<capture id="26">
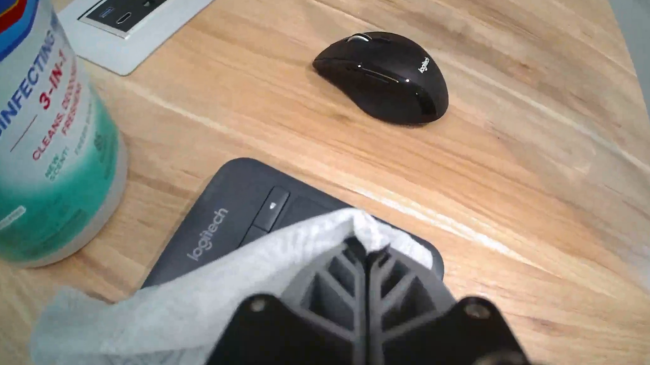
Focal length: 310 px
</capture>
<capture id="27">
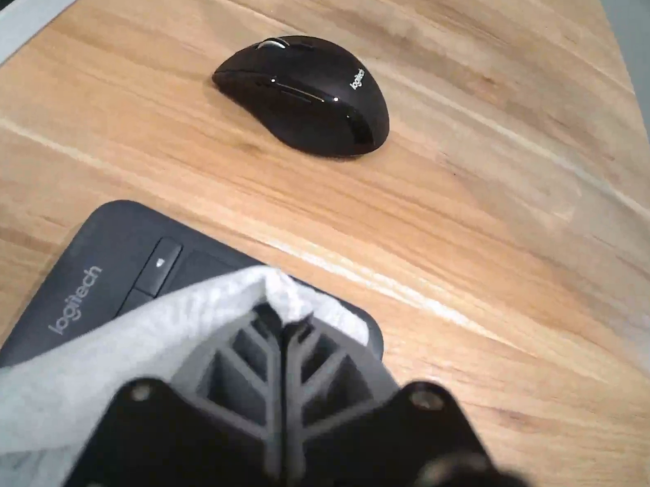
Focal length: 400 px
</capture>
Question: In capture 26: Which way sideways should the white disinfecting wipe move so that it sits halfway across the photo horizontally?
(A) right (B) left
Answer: (A) right

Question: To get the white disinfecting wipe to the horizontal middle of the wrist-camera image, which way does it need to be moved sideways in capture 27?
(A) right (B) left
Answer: (A) right

